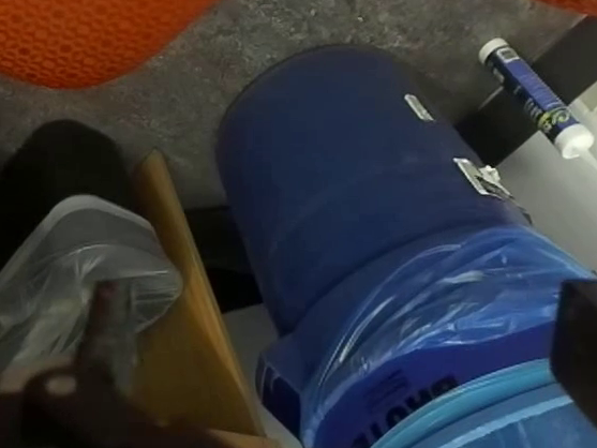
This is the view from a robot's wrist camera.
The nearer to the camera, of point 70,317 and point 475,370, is point 475,370.
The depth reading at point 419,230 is 1.3 m.
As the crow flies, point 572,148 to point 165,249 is 0.8 m.
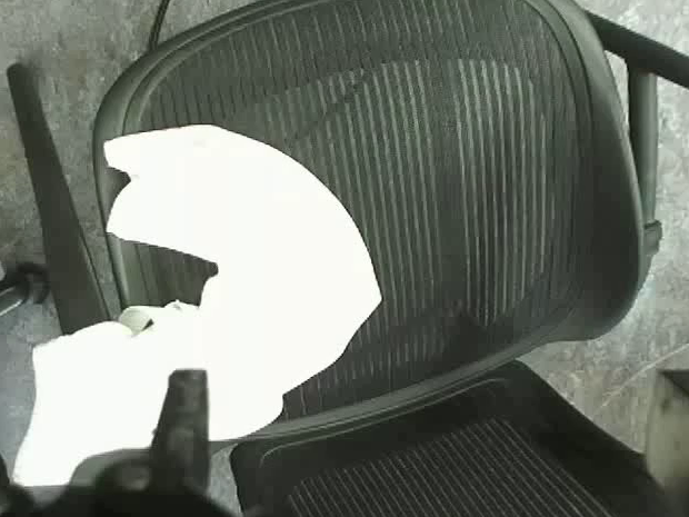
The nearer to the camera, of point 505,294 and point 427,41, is point 427,41.
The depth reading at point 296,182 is 0.7 m.
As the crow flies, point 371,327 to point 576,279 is 0.2 m.
